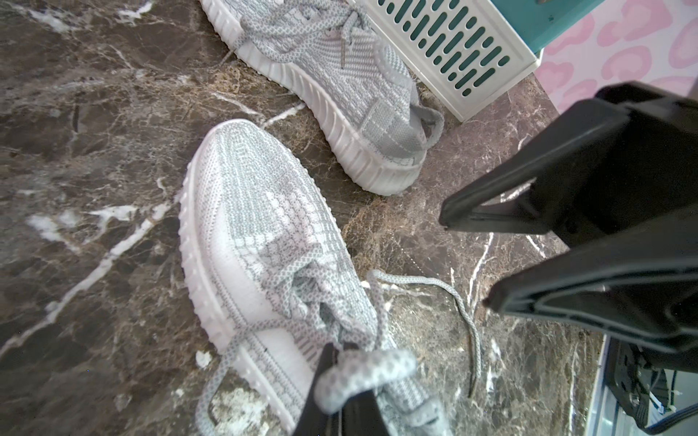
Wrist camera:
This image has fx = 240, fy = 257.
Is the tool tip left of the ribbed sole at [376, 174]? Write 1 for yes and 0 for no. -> 1
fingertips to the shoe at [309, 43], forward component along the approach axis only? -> About 13 centimetres.
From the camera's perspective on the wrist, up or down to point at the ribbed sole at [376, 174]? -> Up.
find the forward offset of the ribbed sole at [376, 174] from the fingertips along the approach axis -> About 12 centimetres.
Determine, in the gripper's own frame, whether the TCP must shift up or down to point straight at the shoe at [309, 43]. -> Up.
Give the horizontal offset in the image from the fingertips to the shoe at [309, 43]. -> Left by 2 centimetres.
